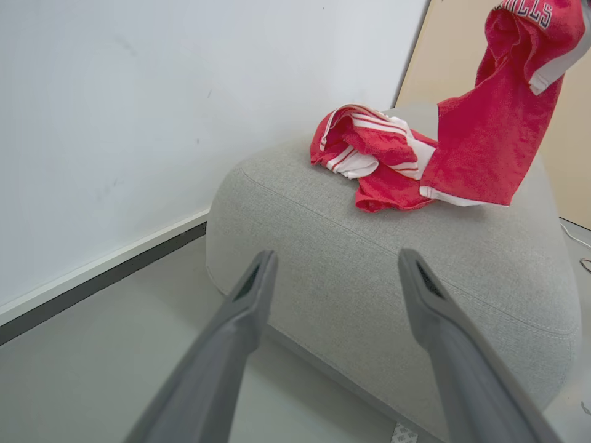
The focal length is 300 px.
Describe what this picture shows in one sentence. Two gripper fingers point toward a rounded grey upholstered seat with red and white fabric lying on it and more hanging above it, beside a white wall.
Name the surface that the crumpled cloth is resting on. A grey upholstered seat
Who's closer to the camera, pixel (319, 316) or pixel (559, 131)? pixel (319, 316)
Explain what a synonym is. A synonym is a word that means the same, or nearly the same, as another word.
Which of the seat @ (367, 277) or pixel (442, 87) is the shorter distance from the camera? seat @ (367, 277)
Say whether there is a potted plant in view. No, there isn't.
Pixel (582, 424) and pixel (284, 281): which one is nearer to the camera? pixel (284, 281)
